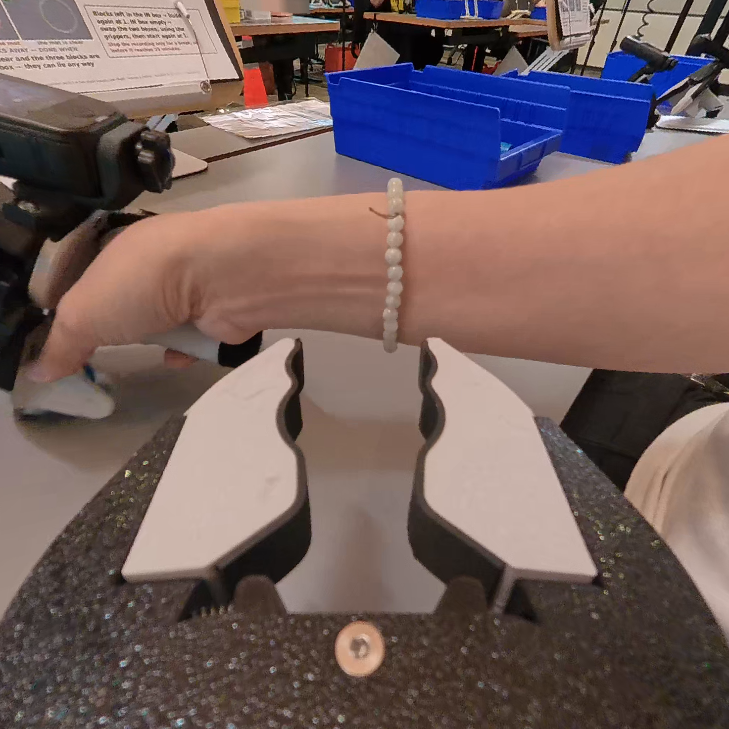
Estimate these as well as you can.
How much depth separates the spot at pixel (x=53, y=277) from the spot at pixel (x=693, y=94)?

86.2 centimeters

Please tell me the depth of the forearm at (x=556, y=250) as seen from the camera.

15.7 centimeters

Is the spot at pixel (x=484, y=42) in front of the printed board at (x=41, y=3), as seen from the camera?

no

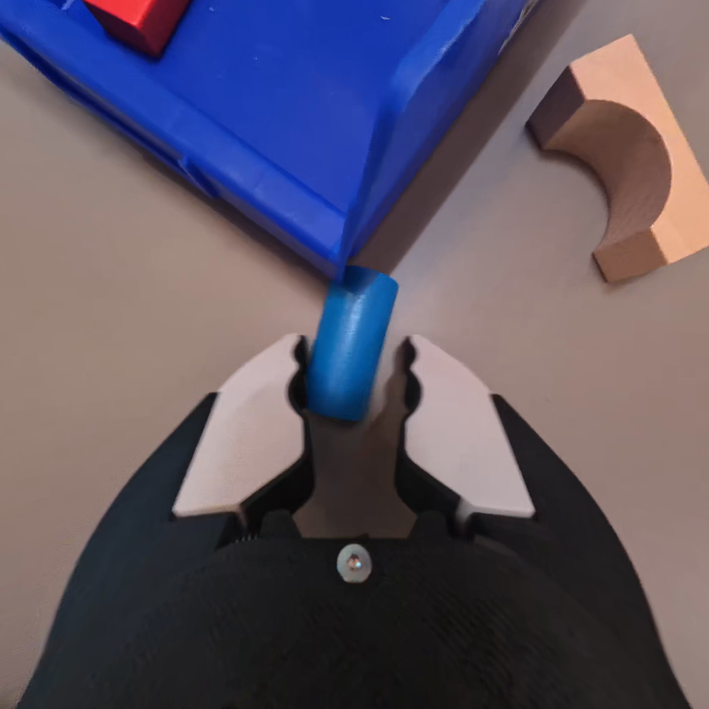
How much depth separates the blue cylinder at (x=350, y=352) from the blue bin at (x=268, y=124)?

2.6 centimeters

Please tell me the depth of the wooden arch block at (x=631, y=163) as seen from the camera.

13.4 centimeters

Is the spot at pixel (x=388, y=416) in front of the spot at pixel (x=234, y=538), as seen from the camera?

no

